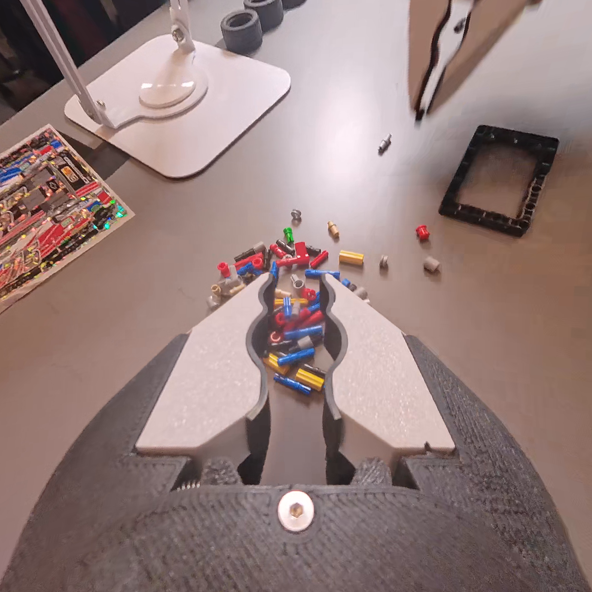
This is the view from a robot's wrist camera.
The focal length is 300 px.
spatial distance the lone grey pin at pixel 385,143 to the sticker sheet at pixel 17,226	34 centimetres
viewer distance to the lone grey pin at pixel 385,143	25 centimetres
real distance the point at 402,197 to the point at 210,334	19 centimetres
